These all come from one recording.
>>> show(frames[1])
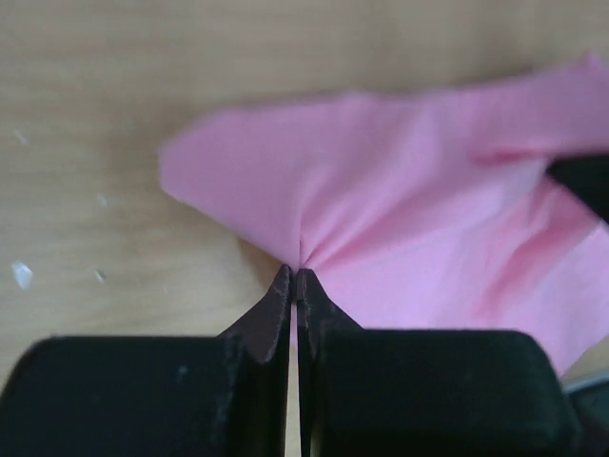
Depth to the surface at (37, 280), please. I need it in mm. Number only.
242

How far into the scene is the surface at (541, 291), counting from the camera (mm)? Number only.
364

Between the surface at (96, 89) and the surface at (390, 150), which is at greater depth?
surface at (390, 150)

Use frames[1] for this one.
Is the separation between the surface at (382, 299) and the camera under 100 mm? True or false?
False.

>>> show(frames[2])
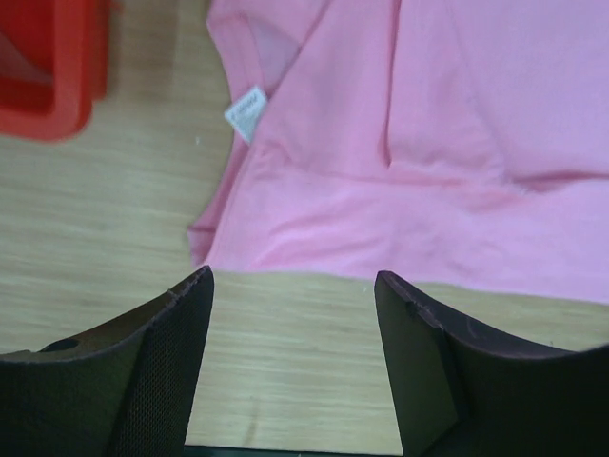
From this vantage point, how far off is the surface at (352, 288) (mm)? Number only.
323

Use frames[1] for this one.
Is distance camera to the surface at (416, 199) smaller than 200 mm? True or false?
False.

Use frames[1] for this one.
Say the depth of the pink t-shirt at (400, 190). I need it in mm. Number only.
274

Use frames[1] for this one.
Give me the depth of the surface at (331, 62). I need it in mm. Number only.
275

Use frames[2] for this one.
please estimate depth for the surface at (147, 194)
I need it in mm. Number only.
278

